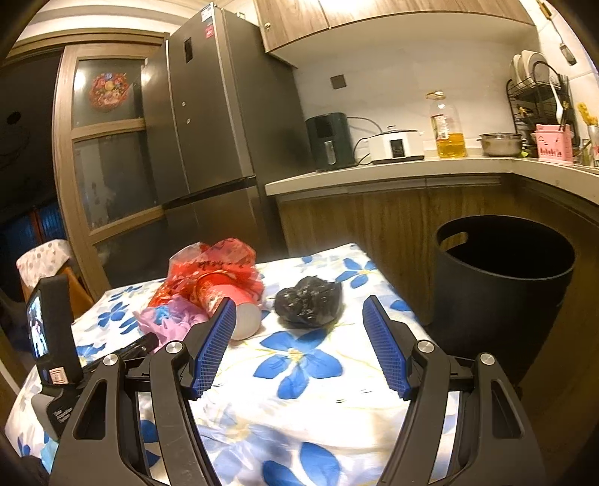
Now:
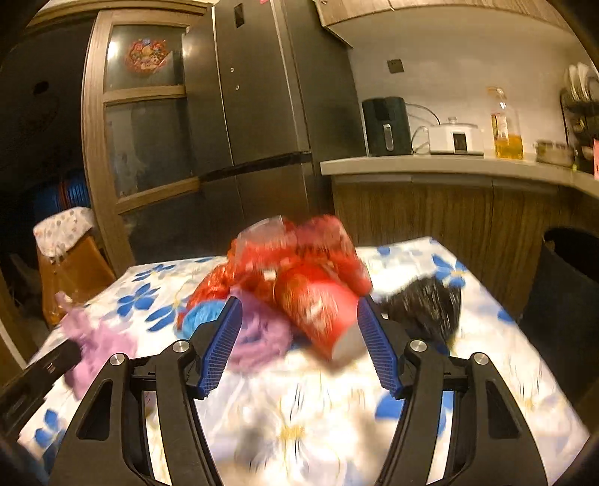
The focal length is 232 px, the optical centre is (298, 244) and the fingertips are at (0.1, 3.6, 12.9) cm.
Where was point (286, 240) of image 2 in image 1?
[199, 258]
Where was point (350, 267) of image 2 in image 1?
[244, 274]
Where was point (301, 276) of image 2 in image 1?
[208, 283]
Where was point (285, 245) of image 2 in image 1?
[195, 263]
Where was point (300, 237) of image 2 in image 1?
[210, 255]
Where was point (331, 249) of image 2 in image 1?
[230, 262]
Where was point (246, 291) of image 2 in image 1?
[184, 297]
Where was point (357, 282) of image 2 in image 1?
[252, 284]
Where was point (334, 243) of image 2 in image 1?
[243, 257]
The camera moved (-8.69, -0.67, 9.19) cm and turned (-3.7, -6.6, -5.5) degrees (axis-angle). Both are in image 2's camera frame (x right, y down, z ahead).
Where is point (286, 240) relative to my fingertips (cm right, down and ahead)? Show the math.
Match in image 1: (199, 258)
Lens distortion: too large to triangulate
Depth ≈ 20.4 cm
Right of the camera = (x − centre x) × depth / focal length = (286 − 298) × 20.4 / 232 = -1.1 cm
Down from the camera = (y − centre y) × depth / focal length = (240 − 244) × 20.4 / 232 = -0.4 cm
From the fingertips = (right, down, depth) − fingertips = (-1.1, -0.4, 20.4) − (0.1, 3.6, 12.9) = (-1.2, -4.0, 7.5) cm
Between the fingers? no
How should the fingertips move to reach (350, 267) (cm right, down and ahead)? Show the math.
Match in image 1: (244, 274)
Lens distortion: small
Corrected for the turn = (244, 274) rotated by (3.7, 6.6, 5.5) degrees = (270, 255)
Parallax in x = 270 − 350 = -80 px
Pixels from centre = 270 − 298 = -28 px
Depth = (focal length × move right − pixels from centre × move ahead) / parallax = (232 × (-8.69) − (-28) × 9.19) / (-80) = (-2016.08 − (-257.32)) / (-80) = -1758.76 / (-80) = 22.0 cm
Right of the camera = (x − centre x) × depth / focal length = (350 − 298) × 22.0 / 232 = 4.9 cm
Down from the camera = (y − centre y) × depth / focal length = (267 − 244) × 22.0 / 232 = 2.2 cm
From the fingertips = (right, down, depth) − fingertips = (4.9, 2.2, 22.0) − (0.1, 3.6, 12.9) = (4.8, -1.4, 9.1) cm
Between the fingers? no
